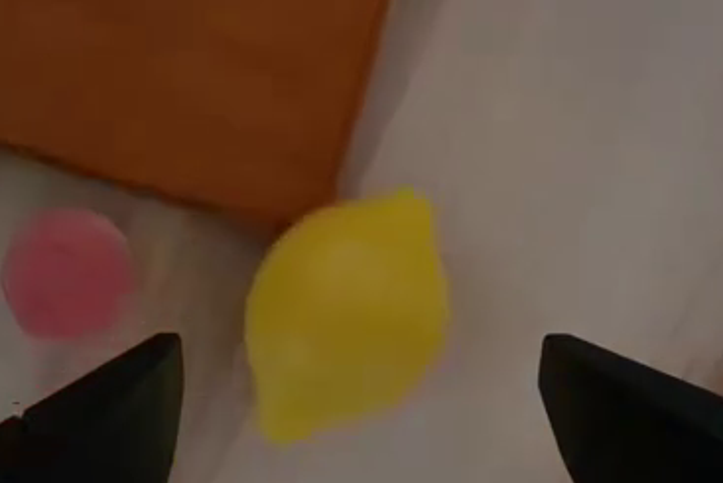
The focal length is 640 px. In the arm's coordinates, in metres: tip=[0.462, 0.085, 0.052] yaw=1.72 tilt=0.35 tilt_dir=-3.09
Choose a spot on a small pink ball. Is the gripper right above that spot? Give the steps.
Small pink ball: at (69, 261)
Where the gripper would land: (355, 357)
Error right in the image: about -0.061 m
Error up in the image: about 0.019 m
Image right, in the arm's axes = (cos(yaw), sin(yaw)) = (cos(1.72), sin(1.72)) = (-0.149, 0.989)
Image up, in the arm's axes = (-sin(yaw), cos(yaw)) = (-0.989, -0.149)
Move = error right * image right + error up * image up = -0.061 * (-0.149, 0.989) + 0.019 * (-0.989, -0.149) = (-0.010, -0.063) m
New position = tip + move = (0.462, 0.085) + (-0.010, -0.063) = (0.452, 0.022) m
Length of the move = sqrt((-0.010)^2 + (-0.063)^2) = 0.064 m
Lined up (within 0.02 m)? 0.064 >= 0.02, so no
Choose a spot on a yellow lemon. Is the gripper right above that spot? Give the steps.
Yellow lemon: at (349, 290)
Where the gripper would land: (355, 357)
Error right in the image: about -0.001 m
Error up in the image: about 0.013 m
Image right, in the arm's axes = (cos(yaw), sin(yaw)) = (cos(1.72), sin(1.72)) = (-0.149, 0.989)
Image up, in the arm's axes = (-sin(yaw), cos(yaw)) = (-0.989, -0.149)
Move = error right * image right + error up * image up = -0.001 * (-0.149, 0.989) + 0.013 * (-0.989, -0.149) = (-0.013, -0.003) m
New position = tip + move = (0.462, 0.085) + (-0.013, -0.003) = (0.449, 0.082) m
Length of the move = sqrt((-0.013)^2 + (-0.003)^2) = 0.013 m
Lined up (within 0.02 m)? 0.013 < 0.02, so yes
